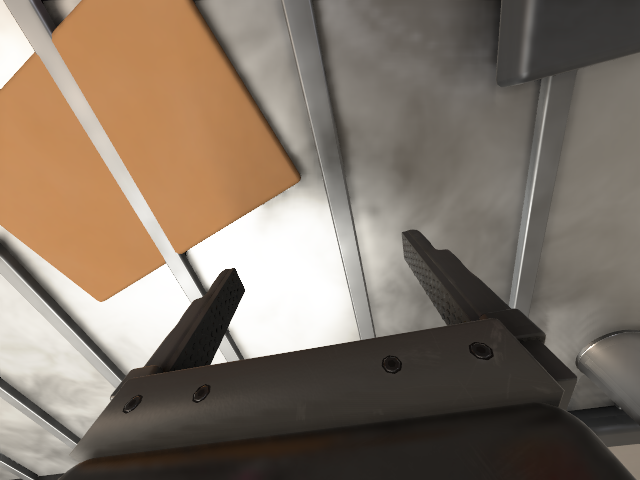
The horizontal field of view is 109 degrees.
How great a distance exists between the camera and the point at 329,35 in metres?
0.133

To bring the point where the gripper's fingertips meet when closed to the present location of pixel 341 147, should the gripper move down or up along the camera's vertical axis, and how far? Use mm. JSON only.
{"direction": "up", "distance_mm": 79}

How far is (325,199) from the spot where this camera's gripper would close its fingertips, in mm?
51

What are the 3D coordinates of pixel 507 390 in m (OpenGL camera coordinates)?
(0.037, -0.030, -0.046)

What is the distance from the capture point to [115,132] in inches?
5.85

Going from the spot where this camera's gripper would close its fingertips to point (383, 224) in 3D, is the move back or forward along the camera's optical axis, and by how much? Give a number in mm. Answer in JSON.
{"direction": "forward", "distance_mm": 30}

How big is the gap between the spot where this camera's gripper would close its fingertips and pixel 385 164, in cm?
8.4

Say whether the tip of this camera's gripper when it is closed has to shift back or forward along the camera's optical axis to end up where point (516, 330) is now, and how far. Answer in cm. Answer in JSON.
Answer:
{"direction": "back", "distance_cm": 8.6}

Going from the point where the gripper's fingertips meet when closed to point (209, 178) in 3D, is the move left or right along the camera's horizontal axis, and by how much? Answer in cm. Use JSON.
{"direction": "left", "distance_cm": 7.6}

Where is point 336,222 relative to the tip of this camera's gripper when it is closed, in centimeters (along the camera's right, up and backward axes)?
(1.4, 2.8, -2.1)

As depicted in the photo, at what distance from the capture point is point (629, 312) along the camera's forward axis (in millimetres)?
223

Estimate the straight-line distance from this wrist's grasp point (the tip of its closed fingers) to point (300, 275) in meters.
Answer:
0.057

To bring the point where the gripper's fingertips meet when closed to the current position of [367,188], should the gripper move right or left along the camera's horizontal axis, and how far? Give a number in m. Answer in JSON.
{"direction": "right", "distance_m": 0.036}

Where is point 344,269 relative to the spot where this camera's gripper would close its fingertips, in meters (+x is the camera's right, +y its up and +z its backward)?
(0.022, -0.010, -0.040)

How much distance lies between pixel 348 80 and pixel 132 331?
0.299m

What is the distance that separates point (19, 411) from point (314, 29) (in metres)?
0.540

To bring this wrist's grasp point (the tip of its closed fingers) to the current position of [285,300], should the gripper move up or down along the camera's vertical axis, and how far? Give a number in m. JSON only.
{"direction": "down", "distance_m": 0.042}

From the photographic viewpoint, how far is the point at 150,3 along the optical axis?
4.79 inches

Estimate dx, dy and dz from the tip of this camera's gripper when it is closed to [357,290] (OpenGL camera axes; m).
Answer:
(0.034, -0.029, -0.049)

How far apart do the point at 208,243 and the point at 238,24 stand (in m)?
0.147
